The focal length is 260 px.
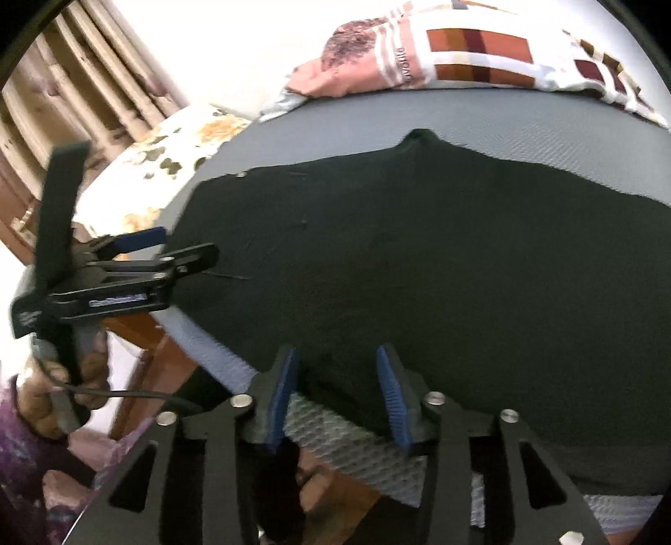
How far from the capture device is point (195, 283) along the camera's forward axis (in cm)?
22.3

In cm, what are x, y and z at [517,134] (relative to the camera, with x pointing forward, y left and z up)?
(19.1, -19.9, 16.3)

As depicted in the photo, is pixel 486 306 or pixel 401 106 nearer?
pixel 486 306

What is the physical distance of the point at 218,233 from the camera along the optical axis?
241 millimetres

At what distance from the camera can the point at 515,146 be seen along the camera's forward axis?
0.183 m

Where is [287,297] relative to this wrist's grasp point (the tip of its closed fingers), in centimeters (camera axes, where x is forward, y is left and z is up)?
(4.2, 3.2, 2.8)

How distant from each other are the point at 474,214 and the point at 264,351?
15.9 centimetres

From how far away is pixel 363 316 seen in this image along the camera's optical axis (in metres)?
0.142

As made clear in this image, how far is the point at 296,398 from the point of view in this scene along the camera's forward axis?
0.469 feet

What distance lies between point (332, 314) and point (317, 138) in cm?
31.3

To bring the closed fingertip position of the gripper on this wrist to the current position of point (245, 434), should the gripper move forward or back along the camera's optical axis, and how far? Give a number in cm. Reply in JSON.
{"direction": "back", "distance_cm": 6.6}

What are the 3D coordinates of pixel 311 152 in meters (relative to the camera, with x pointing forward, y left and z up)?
(0.326, 0.032, 0.183)

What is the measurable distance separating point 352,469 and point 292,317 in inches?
3.87

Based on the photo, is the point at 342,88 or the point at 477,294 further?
the point at 342,88

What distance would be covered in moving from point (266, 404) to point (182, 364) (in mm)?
1197

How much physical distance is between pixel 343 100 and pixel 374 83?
8.7cm

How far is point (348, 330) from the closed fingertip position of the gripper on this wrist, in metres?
0.017

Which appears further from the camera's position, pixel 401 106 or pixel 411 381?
pixel 401 106

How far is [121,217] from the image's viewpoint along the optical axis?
20.15 inches

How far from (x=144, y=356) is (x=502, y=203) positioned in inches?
59.13

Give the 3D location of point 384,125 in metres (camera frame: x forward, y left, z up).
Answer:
(0.295, -0.068, 0.213)

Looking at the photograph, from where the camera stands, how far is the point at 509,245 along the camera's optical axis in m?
0.122

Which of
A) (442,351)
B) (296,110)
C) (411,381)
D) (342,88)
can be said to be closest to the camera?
(411,381)

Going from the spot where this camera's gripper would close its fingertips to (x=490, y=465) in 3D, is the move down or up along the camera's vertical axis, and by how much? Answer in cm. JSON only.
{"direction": "down", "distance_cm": 1.9}

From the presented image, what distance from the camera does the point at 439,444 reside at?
0.056 meters

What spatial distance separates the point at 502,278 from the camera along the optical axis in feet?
0.382

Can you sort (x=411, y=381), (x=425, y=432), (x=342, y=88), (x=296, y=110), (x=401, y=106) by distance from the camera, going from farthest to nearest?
(x=296, y=110), (x=342, y=88), (x=401, y=106), (x=411, y=381), (x=425, y=432)
